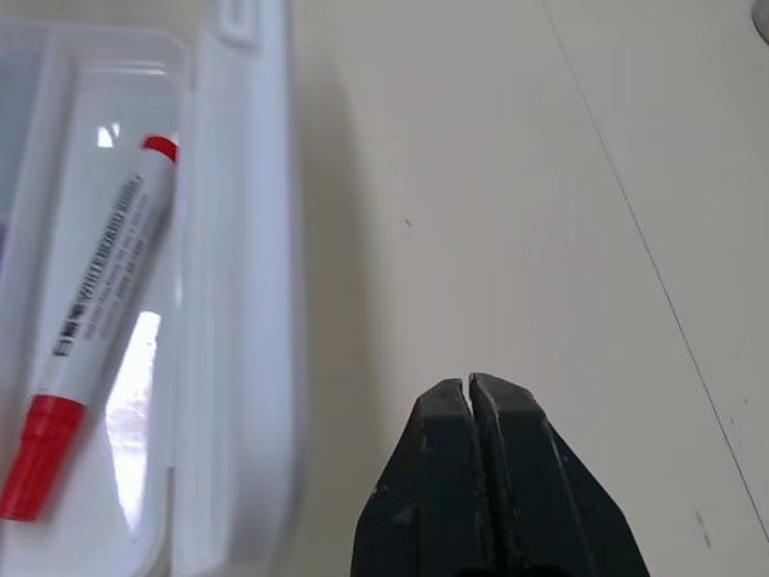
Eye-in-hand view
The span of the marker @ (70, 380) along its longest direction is 0.128 meters.
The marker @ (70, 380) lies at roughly 0.156 meters from the camera.
